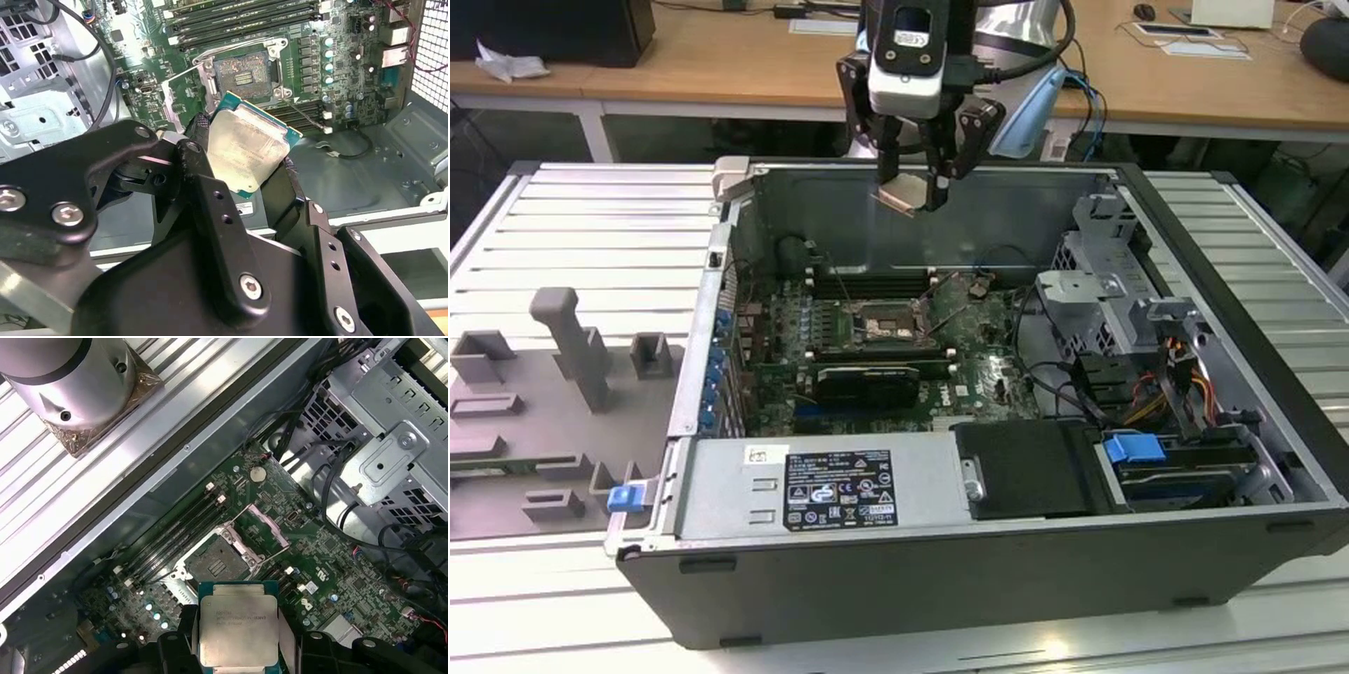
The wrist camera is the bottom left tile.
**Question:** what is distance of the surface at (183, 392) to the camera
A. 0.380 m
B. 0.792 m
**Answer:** A

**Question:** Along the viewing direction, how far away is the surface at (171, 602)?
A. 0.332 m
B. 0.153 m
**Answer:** A

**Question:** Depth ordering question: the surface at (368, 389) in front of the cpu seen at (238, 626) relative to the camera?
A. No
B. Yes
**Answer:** A

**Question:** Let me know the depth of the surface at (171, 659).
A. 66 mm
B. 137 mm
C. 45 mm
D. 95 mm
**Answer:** D

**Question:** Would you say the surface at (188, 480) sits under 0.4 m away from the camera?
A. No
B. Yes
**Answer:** B

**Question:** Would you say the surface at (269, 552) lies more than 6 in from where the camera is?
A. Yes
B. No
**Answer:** A

